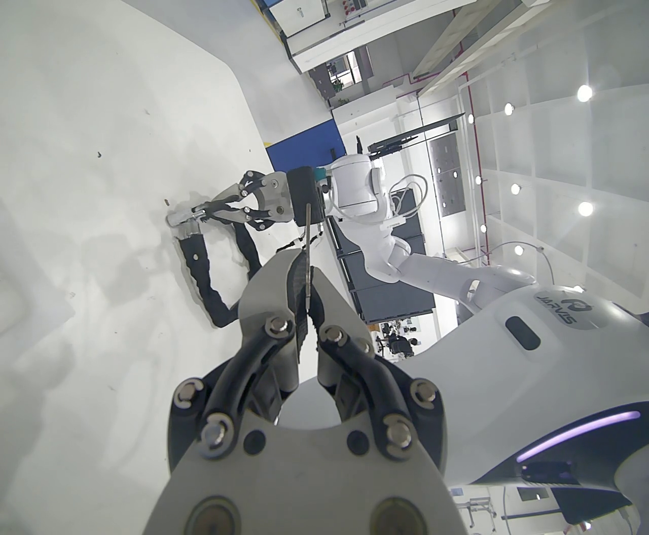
Point 184,110 and point 483,506: how much farther off is the second one (inches)?
127in

Point 557,412 and point 527,100: how much farther off is the second one (inches)?
130in

Point 322,403 and point 217,81: how much farther off is the second one (inches)?
5in

Could you estimate how far point 410,23 is from the camera (inches)?
159in

How far is it from point 184,110 over to point 527,100 (inches)?
214in

How far is point 483,506 located from point 217,81 (inches)?
245in

